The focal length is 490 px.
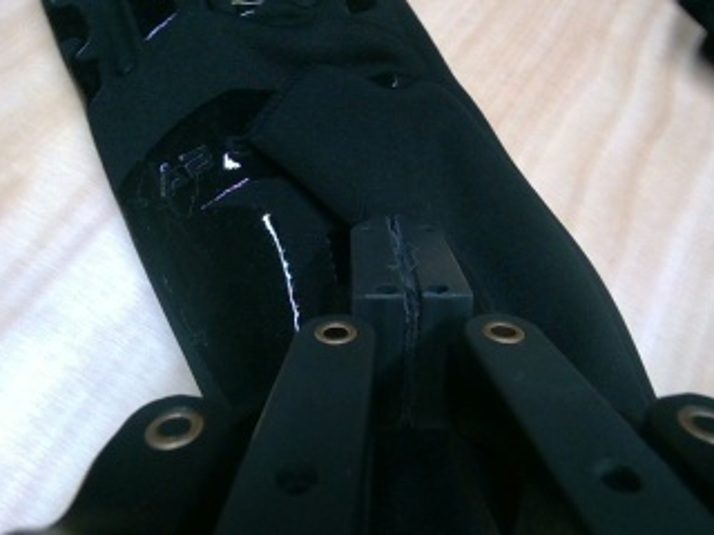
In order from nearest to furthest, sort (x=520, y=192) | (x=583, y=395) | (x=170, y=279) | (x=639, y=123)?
(x=583, y=395), (x=170, y=279), (x=520, y=192), (x=639, y=123)

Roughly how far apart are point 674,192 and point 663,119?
0.028 metres

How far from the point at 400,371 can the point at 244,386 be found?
31 millimetres

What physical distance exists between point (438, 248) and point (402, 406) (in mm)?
31

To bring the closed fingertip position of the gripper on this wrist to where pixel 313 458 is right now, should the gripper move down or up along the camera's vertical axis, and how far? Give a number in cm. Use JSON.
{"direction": "down", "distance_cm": 1.9}

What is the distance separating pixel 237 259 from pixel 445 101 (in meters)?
0.070

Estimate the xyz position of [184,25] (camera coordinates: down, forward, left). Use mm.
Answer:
(-61, 121, 44)

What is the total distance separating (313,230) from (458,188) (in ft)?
0.129

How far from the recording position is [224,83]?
0.117m

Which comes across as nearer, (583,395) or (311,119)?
(583,395)

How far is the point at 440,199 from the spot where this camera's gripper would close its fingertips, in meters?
0.022

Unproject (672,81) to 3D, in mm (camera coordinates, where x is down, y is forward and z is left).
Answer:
(-63, 163, -107)

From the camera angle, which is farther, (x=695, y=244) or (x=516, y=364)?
(x=695, y=244)

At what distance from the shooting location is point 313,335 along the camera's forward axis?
75 mm

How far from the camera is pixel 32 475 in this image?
0.318 ft

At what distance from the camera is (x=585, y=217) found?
137mm

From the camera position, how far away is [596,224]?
0.448ft

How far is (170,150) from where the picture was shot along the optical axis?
10.7 cm

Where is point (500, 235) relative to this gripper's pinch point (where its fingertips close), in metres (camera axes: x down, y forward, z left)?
(-0.010, 0.004, -0.024)

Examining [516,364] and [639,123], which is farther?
[639,123]

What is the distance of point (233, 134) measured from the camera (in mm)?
112

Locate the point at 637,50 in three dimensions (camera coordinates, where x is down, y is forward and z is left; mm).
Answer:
(-75, 165, -96)

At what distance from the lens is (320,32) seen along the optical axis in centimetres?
13.1

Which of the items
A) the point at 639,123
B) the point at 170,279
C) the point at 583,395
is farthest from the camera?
the point at 639,123

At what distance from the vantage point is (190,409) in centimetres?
6.4

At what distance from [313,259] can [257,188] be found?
21 mm

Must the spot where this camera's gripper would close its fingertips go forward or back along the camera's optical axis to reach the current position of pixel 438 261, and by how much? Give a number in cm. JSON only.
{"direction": "back", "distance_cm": 2.0}
